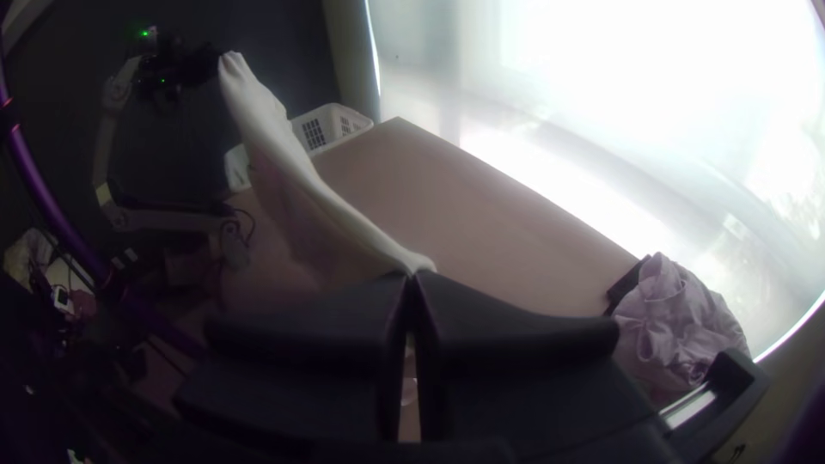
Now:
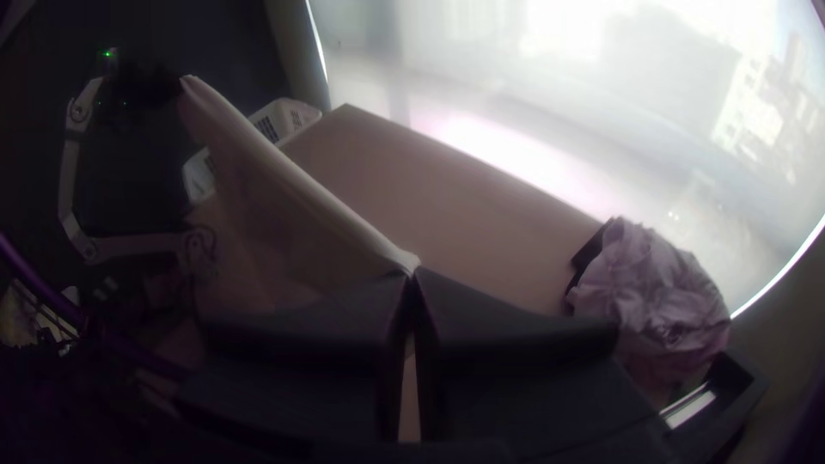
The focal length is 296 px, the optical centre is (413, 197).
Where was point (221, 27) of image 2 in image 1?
[278, 27]
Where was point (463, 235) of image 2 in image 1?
[504, 256]
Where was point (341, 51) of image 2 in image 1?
[398, 65]
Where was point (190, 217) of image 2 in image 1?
[229, 202]
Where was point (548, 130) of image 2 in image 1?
[595, 163]
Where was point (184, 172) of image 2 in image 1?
[226, 159]
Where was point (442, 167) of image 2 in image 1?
[489, 189]
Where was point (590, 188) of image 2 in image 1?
[629, 225]
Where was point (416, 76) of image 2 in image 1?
[470, 97]
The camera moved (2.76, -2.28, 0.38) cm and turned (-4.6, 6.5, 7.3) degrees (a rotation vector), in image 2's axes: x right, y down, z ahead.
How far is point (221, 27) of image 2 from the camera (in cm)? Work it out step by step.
Same point in image 1: (278, 27)
Lens distortion: too large to triangulate
Depth ≈ 120.6 cm
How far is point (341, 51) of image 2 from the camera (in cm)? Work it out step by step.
Same point in image 1: (398, 65)
Lens distortion: too large to triangulate
Depth ≈ 108.0 cm
